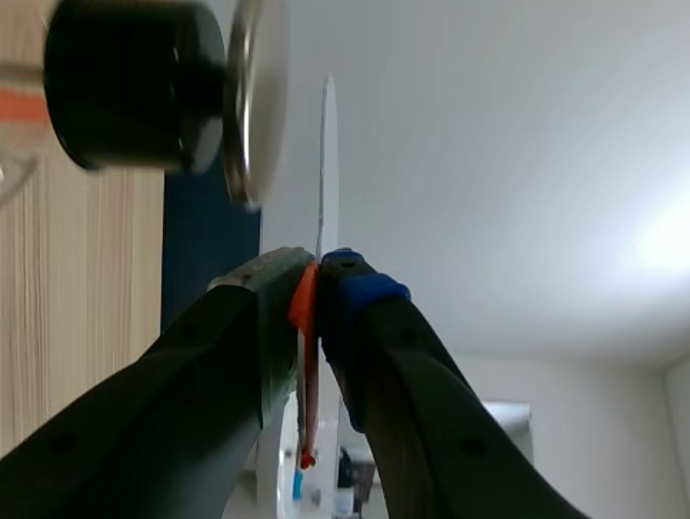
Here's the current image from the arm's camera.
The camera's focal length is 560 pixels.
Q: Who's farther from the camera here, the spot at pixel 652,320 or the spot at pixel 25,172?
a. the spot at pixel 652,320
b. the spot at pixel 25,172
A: a
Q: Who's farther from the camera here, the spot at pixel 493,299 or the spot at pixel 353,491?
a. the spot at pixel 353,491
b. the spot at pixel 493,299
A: a
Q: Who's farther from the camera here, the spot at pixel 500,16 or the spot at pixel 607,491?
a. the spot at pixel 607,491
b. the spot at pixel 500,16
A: a
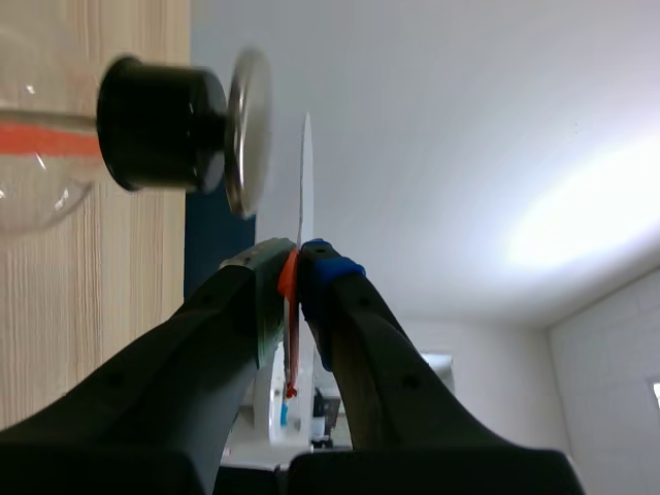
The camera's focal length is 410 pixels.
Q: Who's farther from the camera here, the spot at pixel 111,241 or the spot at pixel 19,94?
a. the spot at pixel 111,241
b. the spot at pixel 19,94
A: a
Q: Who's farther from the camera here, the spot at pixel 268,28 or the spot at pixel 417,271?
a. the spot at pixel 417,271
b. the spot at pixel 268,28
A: a
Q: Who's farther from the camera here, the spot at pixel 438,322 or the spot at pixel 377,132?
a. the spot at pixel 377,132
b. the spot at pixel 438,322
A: b
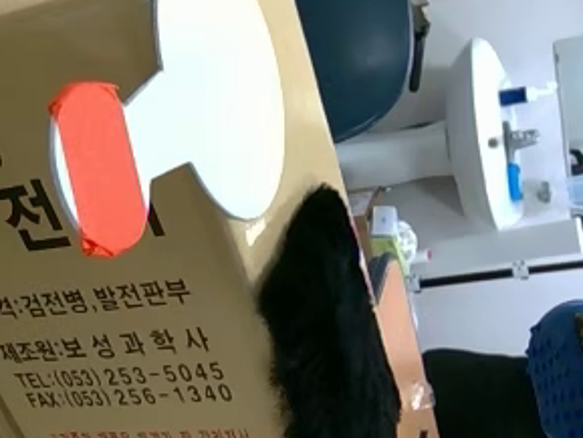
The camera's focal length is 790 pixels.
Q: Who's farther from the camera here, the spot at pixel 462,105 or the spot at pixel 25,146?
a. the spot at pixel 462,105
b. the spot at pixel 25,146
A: a
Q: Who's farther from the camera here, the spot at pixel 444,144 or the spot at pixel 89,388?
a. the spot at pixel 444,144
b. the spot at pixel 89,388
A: a
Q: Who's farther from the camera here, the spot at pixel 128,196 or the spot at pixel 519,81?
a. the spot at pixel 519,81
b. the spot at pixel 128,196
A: a
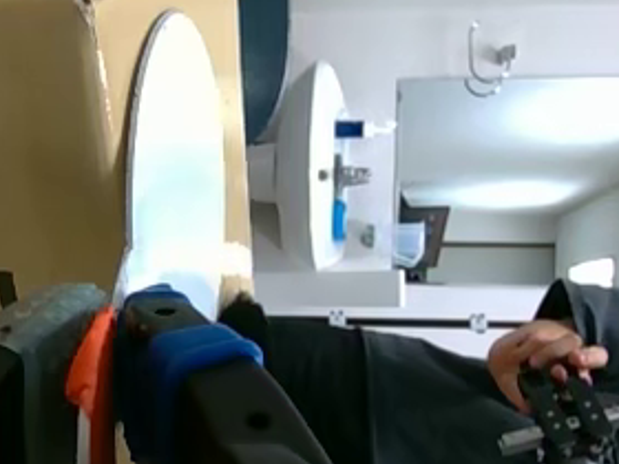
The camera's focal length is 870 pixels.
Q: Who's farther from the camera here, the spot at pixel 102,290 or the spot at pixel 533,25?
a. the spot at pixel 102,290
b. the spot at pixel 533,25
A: b
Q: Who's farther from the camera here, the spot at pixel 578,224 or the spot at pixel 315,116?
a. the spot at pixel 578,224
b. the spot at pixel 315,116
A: a
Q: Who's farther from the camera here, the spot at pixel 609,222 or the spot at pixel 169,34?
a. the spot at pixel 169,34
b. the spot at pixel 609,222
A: b
